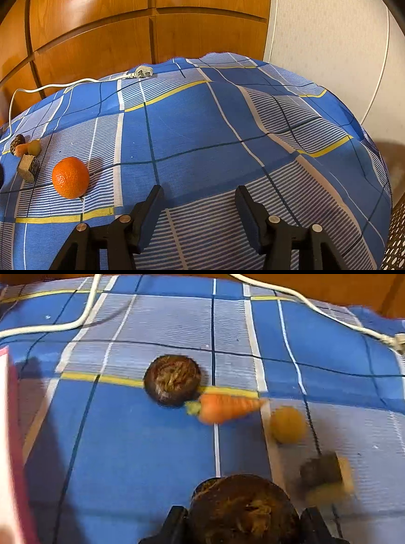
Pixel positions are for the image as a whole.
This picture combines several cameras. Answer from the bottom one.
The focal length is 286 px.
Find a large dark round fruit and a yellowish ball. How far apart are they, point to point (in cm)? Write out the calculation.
Large dark round fruit: pixel (244, 528), depth ≈ 9.7 cm
Yellowish ball: pixel (288, 424), depth ≈ 20.0 cm
Difference in the image plane ≈ 5.2 cm
Depth difference = 20.0 − 9.7 = 10.3 cm
Distance = √(difference in the image plane² + depth difference²) = √(5.2² + 10.3²) = 11.5 cm
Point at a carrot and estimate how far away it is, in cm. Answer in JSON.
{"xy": [227, 408], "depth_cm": 19.7}
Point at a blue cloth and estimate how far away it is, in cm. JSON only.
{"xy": [134, 449], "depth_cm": 17.7}
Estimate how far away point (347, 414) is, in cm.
24.3
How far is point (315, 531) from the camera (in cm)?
9.7
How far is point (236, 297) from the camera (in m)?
0.317
